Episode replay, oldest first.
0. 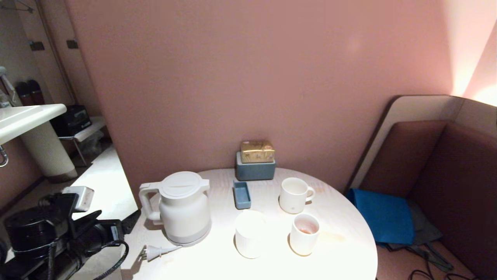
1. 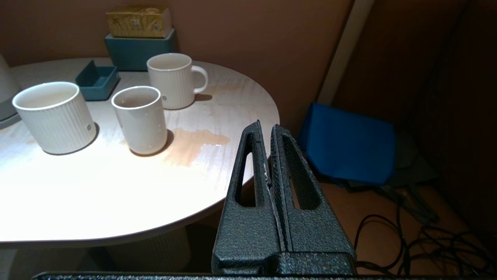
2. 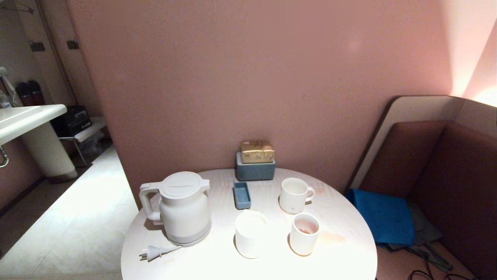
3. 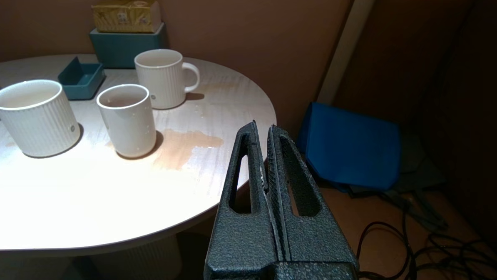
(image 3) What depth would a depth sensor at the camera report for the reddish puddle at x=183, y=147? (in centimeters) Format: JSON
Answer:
{"answer_cm": 46.9}
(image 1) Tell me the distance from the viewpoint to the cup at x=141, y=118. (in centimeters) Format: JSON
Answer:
{"answer_cm": 38.7}
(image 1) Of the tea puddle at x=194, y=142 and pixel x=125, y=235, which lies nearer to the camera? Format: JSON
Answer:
{"answer": "pixel x=125, y=235"}
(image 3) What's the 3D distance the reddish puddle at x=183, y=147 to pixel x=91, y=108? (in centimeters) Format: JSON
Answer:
{"answer_cm": 23.9}
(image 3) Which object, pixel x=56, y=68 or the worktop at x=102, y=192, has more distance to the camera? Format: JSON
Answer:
{"answer": "pixel x=56, y=68"}
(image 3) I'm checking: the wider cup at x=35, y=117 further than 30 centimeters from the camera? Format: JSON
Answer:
{"answer": true}
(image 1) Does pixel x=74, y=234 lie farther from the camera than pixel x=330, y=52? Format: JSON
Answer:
{"answer": false}
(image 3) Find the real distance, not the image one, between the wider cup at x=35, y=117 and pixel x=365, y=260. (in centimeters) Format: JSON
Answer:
{"answer_cm": 71.1}
